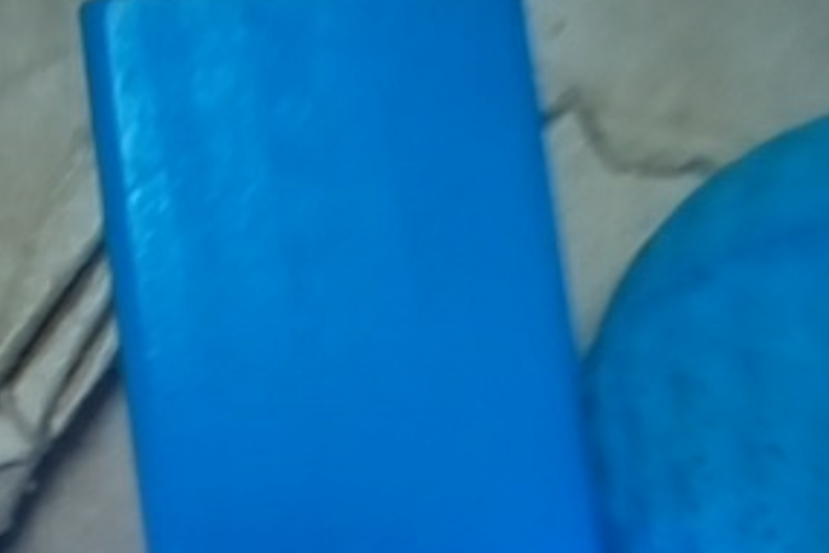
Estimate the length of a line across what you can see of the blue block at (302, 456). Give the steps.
True size ≈ 2.7 cm
Edge pixels: (141, 479), (577, 418)
Apparent size = √((577 − 141)² + (479 − 418)²) = 440 px
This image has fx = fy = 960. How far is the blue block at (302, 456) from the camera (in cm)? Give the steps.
Distance = focal length × true size / apparent size = 960 × 2.7 / 440 = 5.9 cm
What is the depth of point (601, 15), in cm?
7.3
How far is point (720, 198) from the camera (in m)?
0.068
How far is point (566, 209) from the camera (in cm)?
7.3
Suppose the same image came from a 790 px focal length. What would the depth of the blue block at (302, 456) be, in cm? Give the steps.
Distance = focal length × true size / apparent size = 790 × 2.7 / 440 = 4.8 cm
